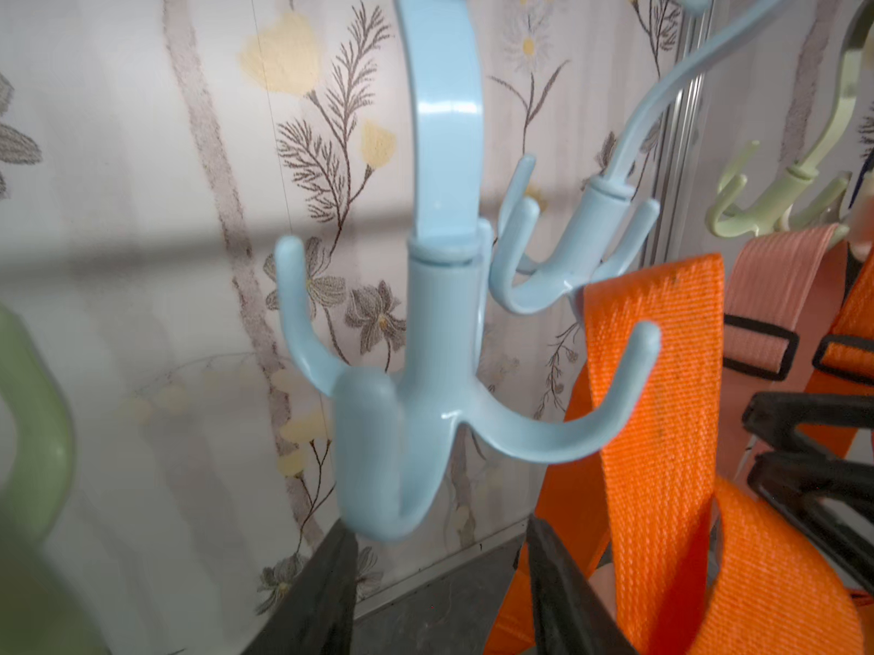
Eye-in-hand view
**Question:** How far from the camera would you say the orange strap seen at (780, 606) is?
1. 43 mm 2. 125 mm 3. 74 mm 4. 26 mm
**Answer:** 2.

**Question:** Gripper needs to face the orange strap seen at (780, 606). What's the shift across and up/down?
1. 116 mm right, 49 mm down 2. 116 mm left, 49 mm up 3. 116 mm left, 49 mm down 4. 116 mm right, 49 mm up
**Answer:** 1.

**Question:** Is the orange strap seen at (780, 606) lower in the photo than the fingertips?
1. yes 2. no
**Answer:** 1.

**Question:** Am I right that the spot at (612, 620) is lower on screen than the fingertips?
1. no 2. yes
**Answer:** 2.

